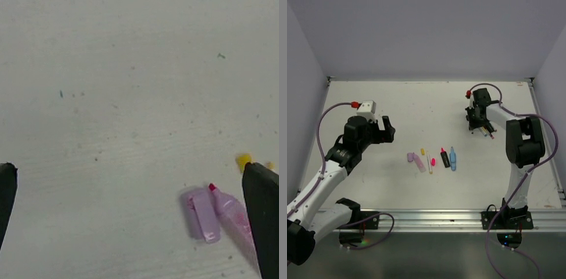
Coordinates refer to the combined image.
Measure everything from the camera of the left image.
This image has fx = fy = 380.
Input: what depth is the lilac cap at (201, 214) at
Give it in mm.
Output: It's roughly 317 mm from the lens.
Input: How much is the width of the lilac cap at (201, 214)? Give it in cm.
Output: The lilac cap at (201, 214): about 2.4 cm.
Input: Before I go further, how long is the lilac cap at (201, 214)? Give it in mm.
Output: Estimated 44 mm.
